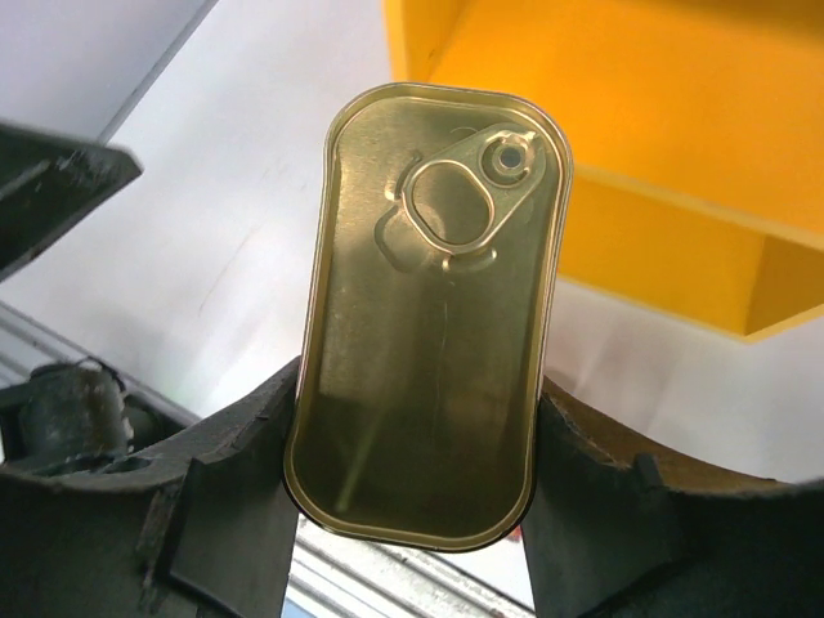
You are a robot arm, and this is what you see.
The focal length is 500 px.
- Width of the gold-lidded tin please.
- Approx. 5.3 cm.
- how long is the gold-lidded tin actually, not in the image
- Approx. 10.3 cm.
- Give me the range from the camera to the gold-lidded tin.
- Approx. 11.4 cm.
